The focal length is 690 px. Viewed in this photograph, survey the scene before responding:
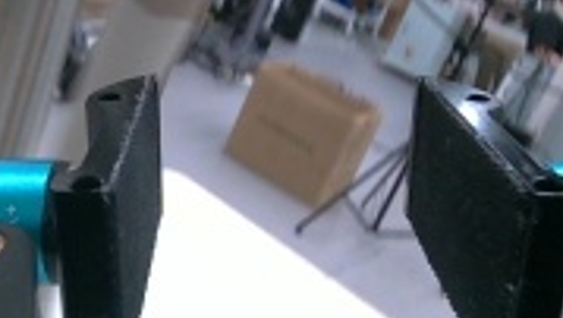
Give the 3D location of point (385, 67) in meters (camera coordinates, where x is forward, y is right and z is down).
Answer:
(4.984, 0.736, -0.667)

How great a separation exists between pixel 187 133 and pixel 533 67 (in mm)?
1786

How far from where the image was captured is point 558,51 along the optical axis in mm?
3382

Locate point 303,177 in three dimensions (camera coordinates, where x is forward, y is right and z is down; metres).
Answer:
(2.330, 0.067, 0.059)

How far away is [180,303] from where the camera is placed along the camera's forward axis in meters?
0.525

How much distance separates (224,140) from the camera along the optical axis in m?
2.641

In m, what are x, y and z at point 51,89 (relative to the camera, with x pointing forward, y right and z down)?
(0.164, -0.057, -0.017)

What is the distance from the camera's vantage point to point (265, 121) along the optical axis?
7.729 feet

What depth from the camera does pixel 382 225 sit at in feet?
8.190

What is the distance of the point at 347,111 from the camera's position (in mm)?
2259

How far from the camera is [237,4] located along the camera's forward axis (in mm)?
3793

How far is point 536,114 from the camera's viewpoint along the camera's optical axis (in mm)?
3246

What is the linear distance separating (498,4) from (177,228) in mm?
4185

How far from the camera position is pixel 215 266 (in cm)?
59.6
